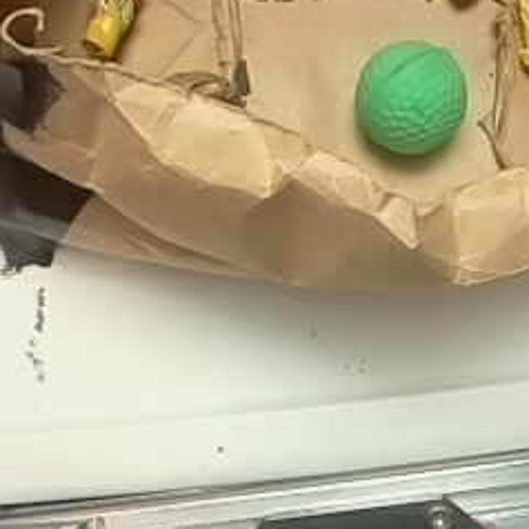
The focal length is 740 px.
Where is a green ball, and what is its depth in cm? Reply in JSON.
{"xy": [410, 85], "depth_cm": 25.8}
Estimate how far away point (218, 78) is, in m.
0.290
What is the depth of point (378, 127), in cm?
26.9
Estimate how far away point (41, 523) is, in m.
0.290
